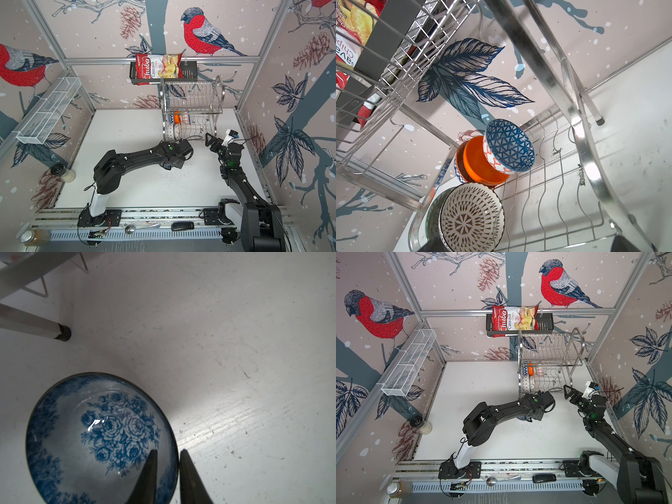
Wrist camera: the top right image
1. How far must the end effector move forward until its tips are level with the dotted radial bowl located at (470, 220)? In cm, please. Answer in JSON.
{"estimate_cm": 16.5}
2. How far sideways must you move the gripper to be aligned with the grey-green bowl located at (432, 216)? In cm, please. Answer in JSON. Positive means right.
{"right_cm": -14.8}
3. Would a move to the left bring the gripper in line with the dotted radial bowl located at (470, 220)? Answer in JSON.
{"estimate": true}
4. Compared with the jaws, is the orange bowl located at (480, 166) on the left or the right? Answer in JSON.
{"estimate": "left"}
